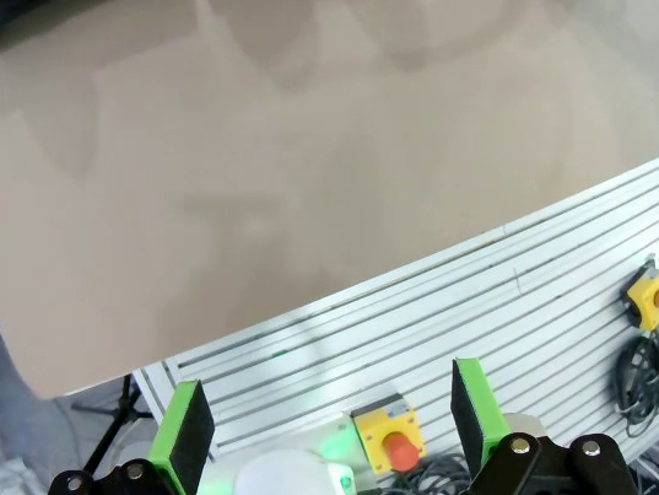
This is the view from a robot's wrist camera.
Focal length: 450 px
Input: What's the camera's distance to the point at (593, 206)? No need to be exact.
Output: approximately 0.62 meters
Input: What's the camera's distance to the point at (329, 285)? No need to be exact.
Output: approximately 0.41 meters
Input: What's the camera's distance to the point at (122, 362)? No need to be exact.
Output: approximately 0.38 meters
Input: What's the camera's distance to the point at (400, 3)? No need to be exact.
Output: approximately 0.40 meters
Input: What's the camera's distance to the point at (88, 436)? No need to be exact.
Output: approximately 1.24 meters
